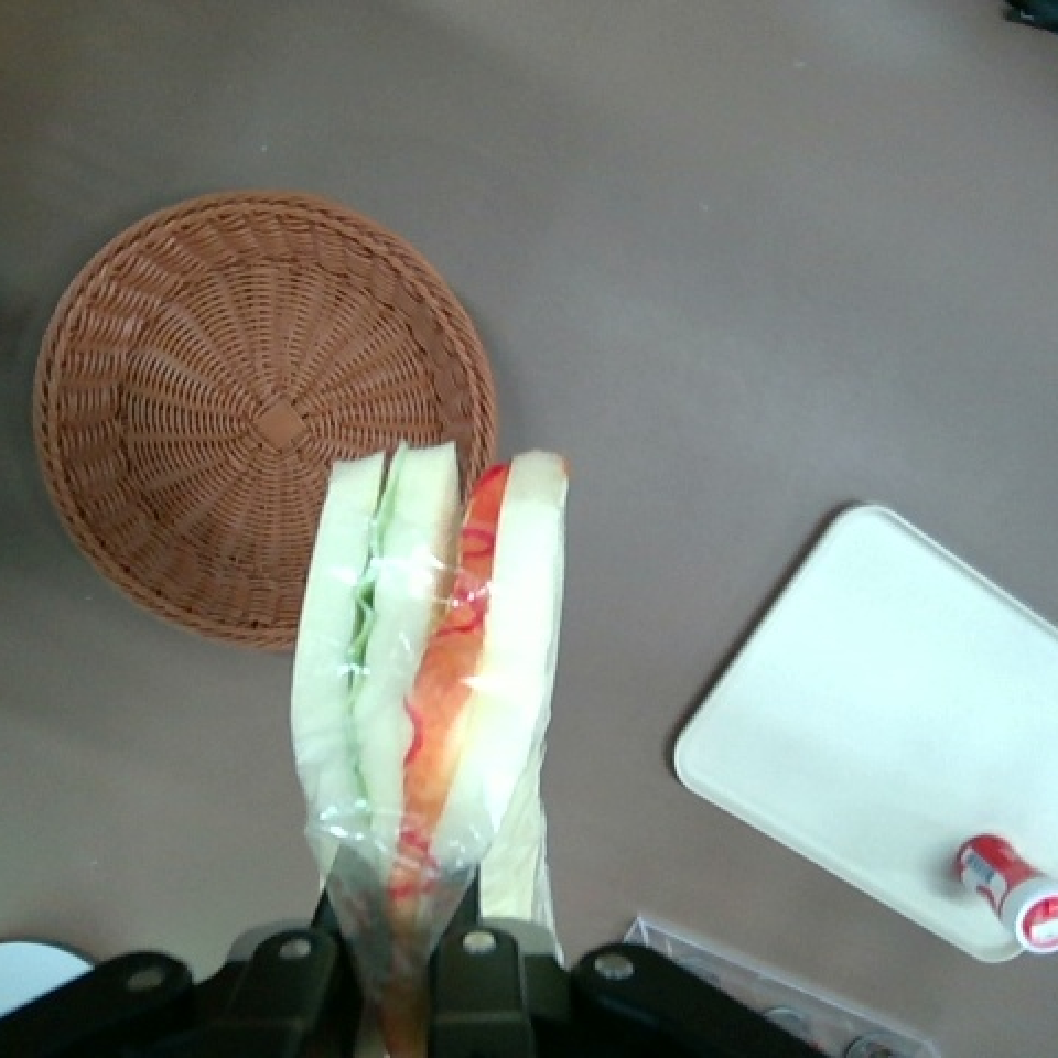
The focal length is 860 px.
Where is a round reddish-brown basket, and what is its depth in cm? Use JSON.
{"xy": [256, 340], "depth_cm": 56.7}
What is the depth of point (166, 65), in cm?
54.7
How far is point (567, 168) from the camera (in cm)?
58.1
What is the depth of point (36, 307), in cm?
56.7
